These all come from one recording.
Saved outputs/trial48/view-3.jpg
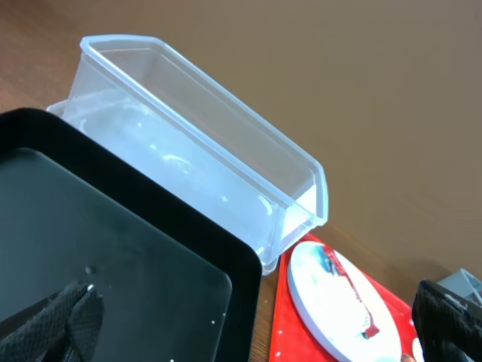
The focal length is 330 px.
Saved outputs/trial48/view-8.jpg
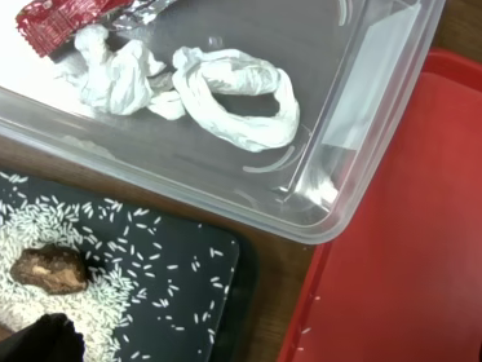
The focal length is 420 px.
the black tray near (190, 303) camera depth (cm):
30.0
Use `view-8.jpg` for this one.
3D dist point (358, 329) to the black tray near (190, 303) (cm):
12.7
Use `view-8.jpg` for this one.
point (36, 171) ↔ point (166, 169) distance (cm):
8.3
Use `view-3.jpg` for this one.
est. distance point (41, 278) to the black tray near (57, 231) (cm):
4.4
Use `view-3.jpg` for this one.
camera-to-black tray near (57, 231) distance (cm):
26.9
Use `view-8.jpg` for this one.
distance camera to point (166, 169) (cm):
29.2
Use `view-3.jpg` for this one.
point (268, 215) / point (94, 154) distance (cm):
18.1
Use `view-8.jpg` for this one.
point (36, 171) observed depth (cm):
29.1
